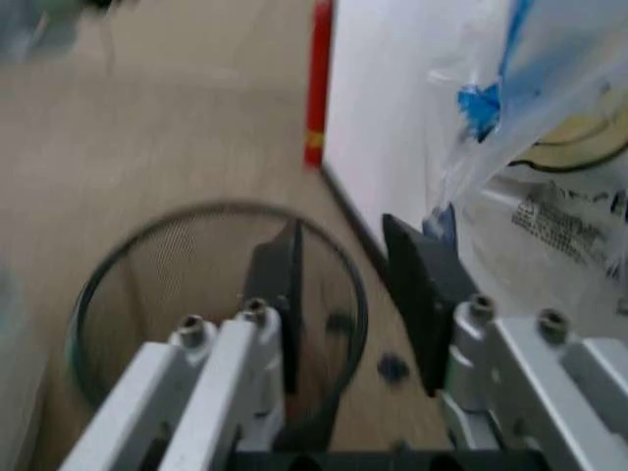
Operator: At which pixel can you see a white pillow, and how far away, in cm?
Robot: not in frame
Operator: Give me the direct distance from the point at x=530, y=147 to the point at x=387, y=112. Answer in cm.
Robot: 36.8
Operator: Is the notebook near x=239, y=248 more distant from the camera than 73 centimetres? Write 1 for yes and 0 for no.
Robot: not found
